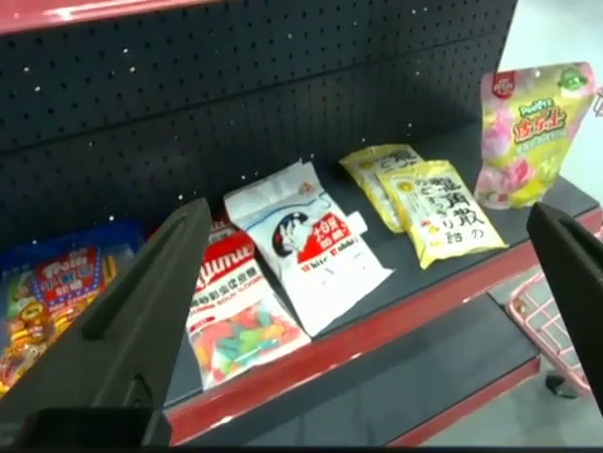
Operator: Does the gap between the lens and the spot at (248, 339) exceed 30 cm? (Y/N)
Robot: Y
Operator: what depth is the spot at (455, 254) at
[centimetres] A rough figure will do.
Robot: ~54 cm
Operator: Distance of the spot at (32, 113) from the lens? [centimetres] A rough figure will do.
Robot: ~49 cm
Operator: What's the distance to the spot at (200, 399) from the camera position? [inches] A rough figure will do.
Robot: ~18 in
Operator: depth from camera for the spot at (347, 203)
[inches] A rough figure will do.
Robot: ~25 in
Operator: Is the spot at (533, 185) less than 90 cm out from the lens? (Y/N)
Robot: Y
